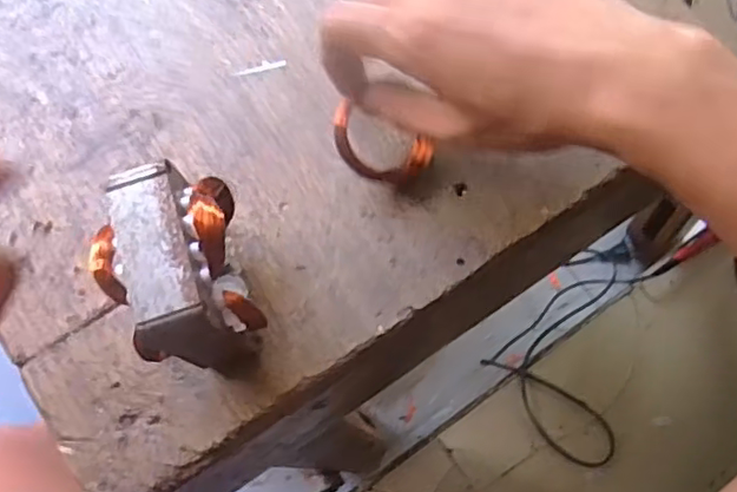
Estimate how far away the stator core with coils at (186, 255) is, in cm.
30.0
